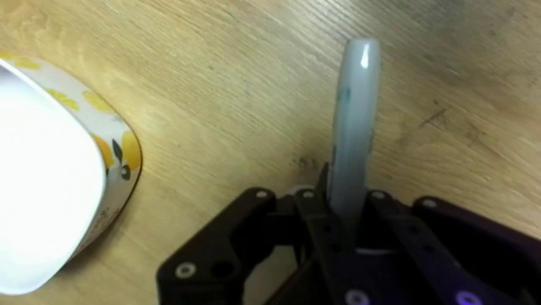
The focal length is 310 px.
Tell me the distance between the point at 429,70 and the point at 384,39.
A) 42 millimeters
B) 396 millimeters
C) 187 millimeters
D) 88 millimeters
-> A
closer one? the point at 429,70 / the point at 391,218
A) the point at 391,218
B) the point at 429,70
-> A
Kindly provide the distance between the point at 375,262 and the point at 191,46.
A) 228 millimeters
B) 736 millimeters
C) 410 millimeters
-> A
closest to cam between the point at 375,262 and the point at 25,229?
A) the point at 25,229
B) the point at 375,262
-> B
